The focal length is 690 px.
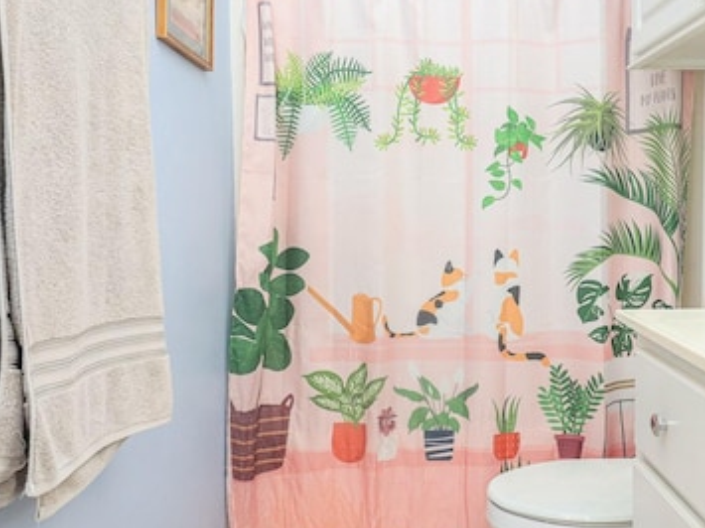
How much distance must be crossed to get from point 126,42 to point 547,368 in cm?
142

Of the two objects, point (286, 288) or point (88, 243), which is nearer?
point (88, 243)

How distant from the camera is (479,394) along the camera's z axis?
6.58ft

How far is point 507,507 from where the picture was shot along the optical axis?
1547 mm

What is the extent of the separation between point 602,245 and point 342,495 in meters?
1.05

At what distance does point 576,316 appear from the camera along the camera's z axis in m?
1.94

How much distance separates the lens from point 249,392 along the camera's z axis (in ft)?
6.61

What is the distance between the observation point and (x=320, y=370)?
6.70ft

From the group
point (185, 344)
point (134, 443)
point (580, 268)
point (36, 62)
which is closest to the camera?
point (36, 62)

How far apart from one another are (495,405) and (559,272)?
0.43 metres

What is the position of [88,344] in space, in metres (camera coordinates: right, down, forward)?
(-0.34, 0.10, 0.96)

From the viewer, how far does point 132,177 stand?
43.5 inches

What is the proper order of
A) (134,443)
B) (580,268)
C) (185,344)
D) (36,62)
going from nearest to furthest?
(36,62) → (134,443) → (185,344) → (580,268)

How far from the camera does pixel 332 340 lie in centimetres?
203

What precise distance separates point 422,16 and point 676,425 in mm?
1366

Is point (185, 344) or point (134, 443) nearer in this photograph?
point (134, 443)

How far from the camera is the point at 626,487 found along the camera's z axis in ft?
5.16

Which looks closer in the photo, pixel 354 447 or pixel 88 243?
pixel 88 243

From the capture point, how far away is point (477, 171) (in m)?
1.95

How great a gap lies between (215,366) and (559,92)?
1213 millimetres

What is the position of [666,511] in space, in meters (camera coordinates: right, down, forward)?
(0.48, 0.38, 1.02)

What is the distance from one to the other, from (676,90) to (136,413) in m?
1.64

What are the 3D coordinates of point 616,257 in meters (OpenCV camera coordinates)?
(0.77, -0.02, 1.93)
